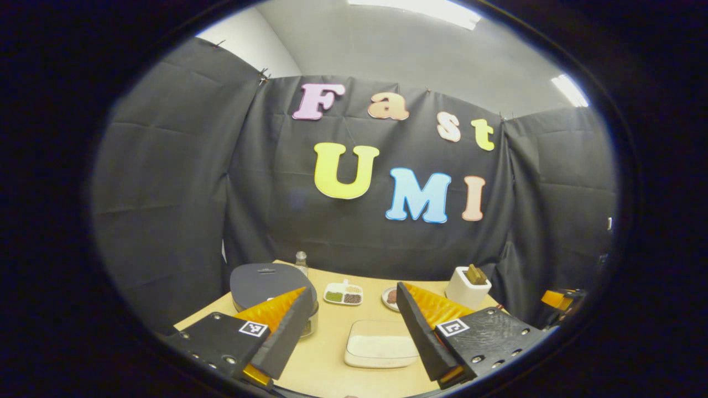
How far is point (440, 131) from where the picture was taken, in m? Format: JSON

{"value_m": 0.914}

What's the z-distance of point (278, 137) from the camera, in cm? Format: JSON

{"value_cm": 90.1}

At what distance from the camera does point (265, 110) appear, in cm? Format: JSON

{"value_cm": 87.0}

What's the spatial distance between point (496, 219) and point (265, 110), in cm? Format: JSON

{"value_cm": 171.0}

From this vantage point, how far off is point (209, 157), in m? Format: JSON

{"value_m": 0.695}

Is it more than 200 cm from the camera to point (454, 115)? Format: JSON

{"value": false}

